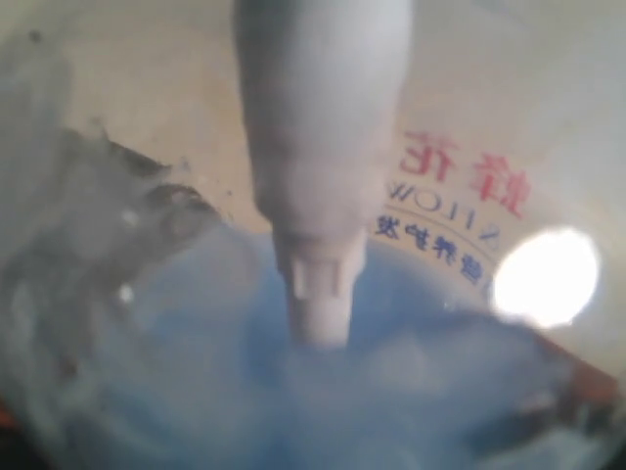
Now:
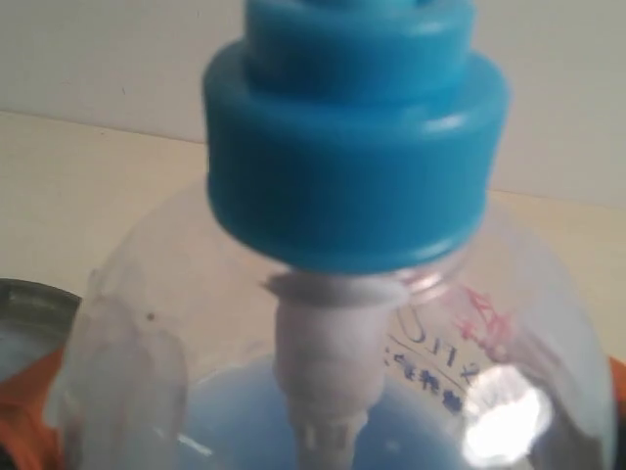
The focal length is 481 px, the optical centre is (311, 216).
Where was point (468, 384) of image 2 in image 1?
on the gripper
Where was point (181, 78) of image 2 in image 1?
out of view
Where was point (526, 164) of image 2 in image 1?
out of view
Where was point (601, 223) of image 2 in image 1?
out of view
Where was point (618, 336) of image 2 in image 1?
out of view
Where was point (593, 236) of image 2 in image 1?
out of view
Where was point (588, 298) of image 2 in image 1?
out of view
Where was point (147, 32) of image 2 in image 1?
out of view
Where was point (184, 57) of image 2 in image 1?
out of view
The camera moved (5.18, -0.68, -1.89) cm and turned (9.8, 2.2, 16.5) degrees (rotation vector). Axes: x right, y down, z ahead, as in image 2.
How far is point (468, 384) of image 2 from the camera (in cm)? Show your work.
In image 1: it moves with the camera, so can't triangulate
Depth by eye ≈ 8.3 cm
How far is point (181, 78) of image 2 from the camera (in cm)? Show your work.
In image 1: out of view, so can't triangulate
Depth by eye ≈ 44.7 cm
